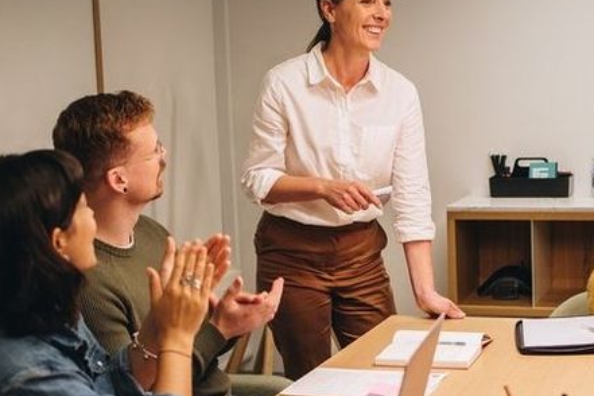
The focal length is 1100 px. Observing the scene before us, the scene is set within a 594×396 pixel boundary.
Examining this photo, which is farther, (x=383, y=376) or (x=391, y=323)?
(x=391, y=323)

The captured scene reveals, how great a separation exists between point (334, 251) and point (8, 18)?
1.24m

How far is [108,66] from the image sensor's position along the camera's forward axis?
4032 mm

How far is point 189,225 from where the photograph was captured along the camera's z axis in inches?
188

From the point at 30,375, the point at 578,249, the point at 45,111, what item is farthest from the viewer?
the point at 578,249

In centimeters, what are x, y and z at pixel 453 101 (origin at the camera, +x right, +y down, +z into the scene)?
(69, -42, 486)

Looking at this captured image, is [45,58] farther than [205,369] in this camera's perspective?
Yes

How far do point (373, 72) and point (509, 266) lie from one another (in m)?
1.54

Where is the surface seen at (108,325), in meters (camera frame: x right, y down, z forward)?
(-0.40, 0.27, 2.33)

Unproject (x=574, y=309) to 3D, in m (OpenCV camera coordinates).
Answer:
(0.79, 0.32, 3.11)

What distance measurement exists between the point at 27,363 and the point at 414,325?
1.45 meters

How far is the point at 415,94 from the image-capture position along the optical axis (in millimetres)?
3506

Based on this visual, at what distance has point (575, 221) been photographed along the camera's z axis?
177 inches

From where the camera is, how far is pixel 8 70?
3415mm

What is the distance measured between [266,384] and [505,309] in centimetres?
179

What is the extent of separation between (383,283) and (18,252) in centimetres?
194

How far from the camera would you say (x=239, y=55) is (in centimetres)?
511

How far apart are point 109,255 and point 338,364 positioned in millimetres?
595

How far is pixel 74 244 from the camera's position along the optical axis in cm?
183

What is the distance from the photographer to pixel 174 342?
1.93 m

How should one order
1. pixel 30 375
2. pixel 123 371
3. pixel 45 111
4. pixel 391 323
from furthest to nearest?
pixel 45 111 > pixel 391 323 > pixel 123 371 > pixel 30 375

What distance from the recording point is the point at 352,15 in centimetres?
337
